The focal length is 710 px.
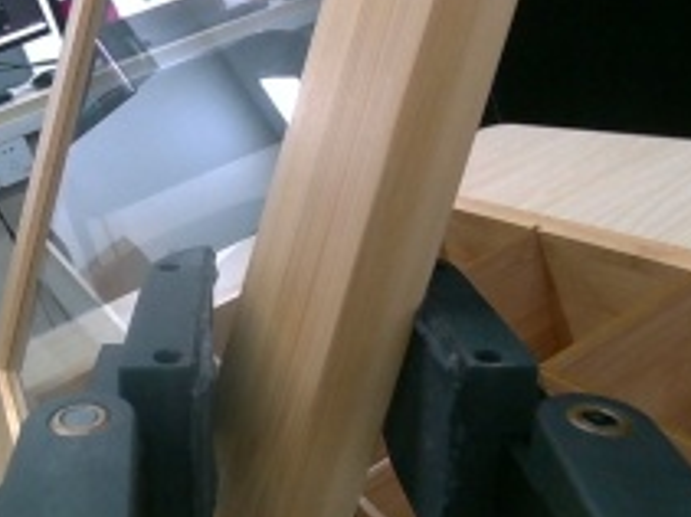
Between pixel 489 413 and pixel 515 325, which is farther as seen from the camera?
pixel 515 325

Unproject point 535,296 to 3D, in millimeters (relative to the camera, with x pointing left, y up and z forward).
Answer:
(-77, -16, 313)

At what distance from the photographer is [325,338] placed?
8.0 cm

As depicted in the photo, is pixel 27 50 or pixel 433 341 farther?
pixel 27 50

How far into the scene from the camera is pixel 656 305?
24.5 cm

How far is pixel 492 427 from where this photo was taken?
7.7 centimetres

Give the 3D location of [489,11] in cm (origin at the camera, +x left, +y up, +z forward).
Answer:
(-1.4, 2.6, 7.7)

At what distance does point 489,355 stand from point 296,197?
29mm

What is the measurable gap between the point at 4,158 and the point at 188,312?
1550mm

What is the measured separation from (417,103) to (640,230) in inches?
15.59

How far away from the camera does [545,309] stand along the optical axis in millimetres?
315

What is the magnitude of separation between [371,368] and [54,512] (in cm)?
3.9

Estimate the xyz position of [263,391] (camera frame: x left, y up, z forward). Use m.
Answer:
(0.010, -0.017, 0.088)

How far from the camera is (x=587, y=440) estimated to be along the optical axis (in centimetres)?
7.2

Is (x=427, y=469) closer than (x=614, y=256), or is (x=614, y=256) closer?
(x=427, y=469)

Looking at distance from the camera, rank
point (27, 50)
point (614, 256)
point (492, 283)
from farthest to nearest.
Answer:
point (27, 50) → point (492, 283) → point (614, 256)

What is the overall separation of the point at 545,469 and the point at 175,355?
39 mm

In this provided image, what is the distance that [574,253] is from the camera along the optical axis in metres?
0.293

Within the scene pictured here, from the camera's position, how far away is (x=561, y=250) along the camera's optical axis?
0.299 meters

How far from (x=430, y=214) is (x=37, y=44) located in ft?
6.911

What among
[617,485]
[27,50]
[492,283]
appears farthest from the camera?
[27,50]

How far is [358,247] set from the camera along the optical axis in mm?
79

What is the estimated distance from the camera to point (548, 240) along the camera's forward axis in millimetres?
303
